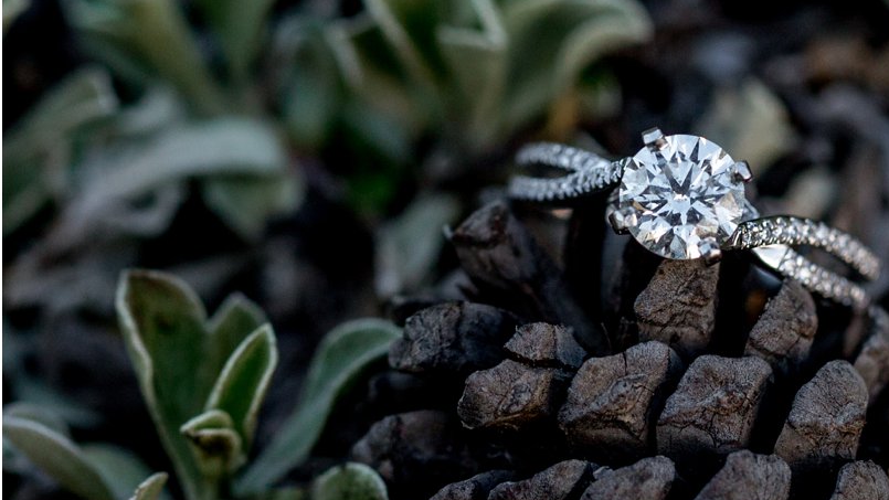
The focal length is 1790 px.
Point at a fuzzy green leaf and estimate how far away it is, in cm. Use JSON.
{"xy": [167, 359], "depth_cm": 10.1}
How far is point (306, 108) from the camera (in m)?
0.123
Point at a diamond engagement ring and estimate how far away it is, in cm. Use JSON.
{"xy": [694, 210], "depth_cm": 9.1}
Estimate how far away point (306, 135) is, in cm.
12.3
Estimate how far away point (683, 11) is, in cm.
13.4
